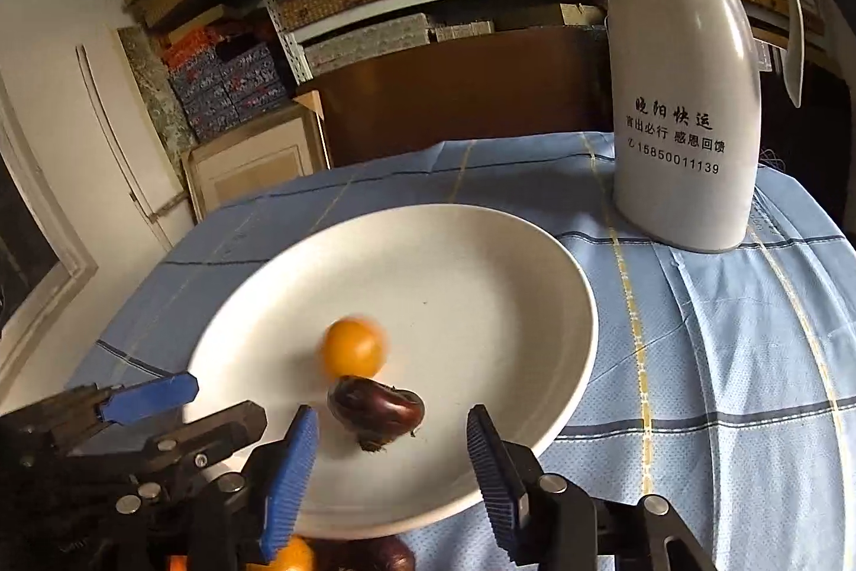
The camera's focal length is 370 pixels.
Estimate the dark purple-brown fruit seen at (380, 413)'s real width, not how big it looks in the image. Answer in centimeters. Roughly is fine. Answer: It measures about 4 cm.
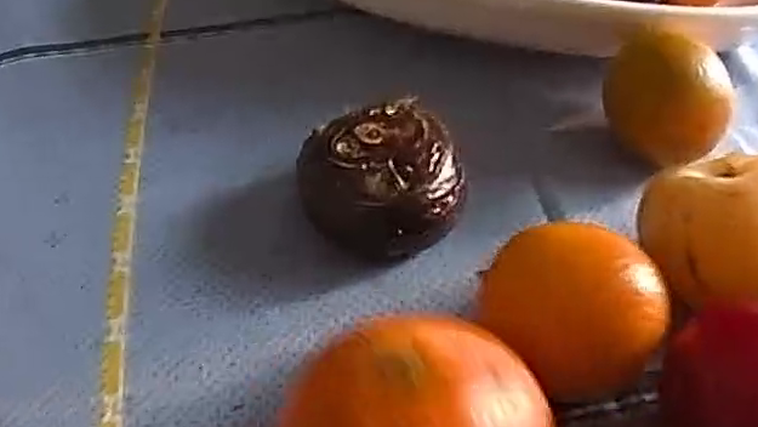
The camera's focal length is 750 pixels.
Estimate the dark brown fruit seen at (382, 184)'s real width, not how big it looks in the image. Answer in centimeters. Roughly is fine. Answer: It measures about 4 cm.
